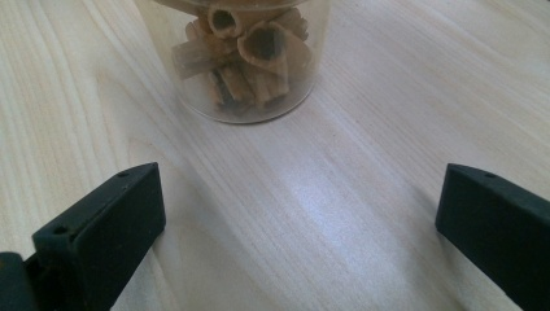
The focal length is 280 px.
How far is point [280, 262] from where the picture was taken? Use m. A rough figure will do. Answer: Roughly 0.09 m from the viewpoint.
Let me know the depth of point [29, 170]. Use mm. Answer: It's roughly 106 mm from the lens.
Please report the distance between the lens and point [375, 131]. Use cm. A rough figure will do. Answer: 11 cm or so.
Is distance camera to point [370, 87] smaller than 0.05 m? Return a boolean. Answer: False
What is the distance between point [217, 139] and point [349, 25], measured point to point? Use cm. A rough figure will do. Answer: Just about 9 cm.
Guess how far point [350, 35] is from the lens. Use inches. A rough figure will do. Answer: 5 in.
